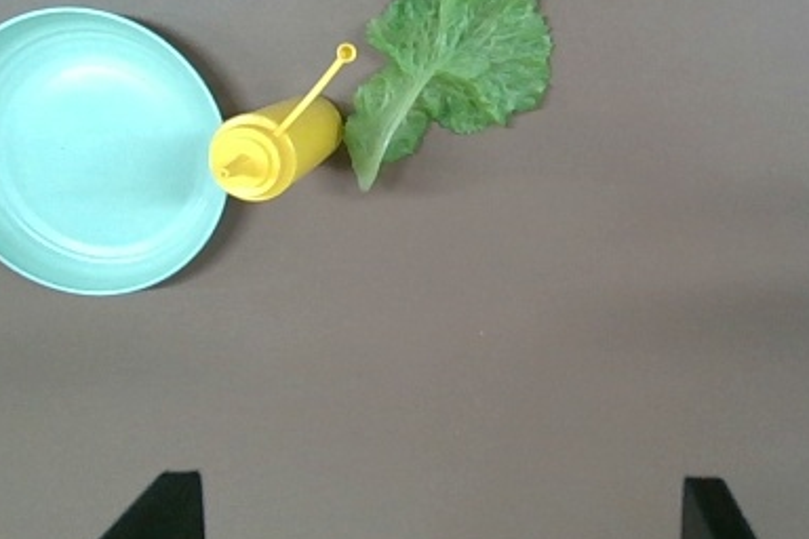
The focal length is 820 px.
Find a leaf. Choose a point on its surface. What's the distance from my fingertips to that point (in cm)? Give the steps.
Where the fingertips would meet: pixel (450, 495), depth: about 16.4 cm
Leaf: pixel (464, 38), depth: about 54.7 cm
Forward = object depth - fingertip depth = 54.7 - 16.4 = 38.3 cm
Right of the fingertips: about -1.6 cm
Down from the fingertips: about -16.7 cm
Total distance = sqrt(forward^2 + right^2 + down^2) = sqrt(38.3^2 + (-1.6)^2 + (-16.7)^2) = 41.8 cm
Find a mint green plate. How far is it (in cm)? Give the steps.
Position in the image: (74, 121)
Edges: (81, 9), (81, 293)
Span in pixels = 293 - 9 = 284 px
True span: about 19.7 cm
Distance from the camera = focal length * true span / span in pixels = 820 * 19.7 / 284 = 56.9 cm
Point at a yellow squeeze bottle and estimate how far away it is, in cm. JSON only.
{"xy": [272, 144], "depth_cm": 43.0}
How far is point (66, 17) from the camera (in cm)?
53.7
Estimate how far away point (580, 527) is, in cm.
64.5
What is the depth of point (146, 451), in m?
0.627
